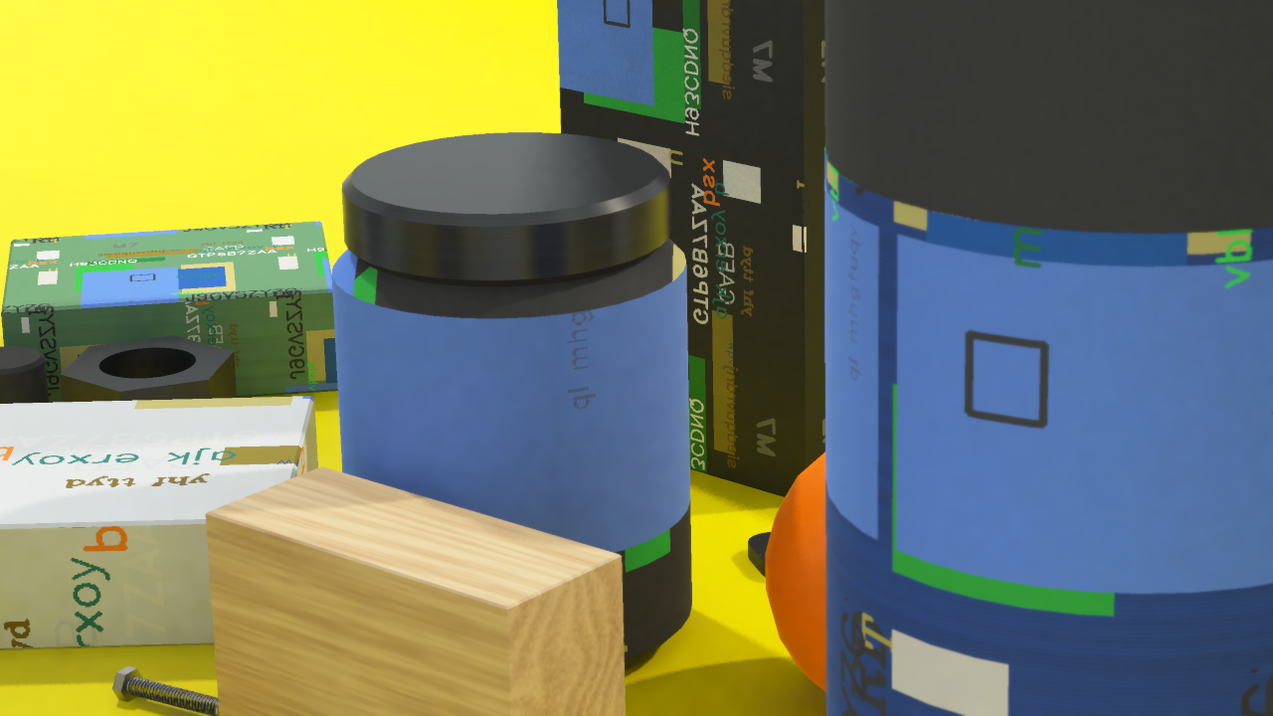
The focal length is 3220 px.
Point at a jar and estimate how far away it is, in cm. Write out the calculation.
Position in the image: (525, 347)
Opposite edges: (339, 405), (688, 399)
Size in the image = sqrt((688 - 339)^2 + (405 - 399)^2) = 349 px
True size ≈ 7.2 cm
Distance from the camera = focal length * true size / size in the image = 3220 * 7.2 / 349 = 66.4 cm
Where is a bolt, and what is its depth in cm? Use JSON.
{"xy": [161, 693], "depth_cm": 65.9}
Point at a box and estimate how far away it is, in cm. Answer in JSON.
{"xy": [182, 295], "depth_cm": 83.6}
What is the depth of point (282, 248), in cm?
87.6
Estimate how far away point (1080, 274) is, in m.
0.430
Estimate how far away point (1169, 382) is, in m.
0.433
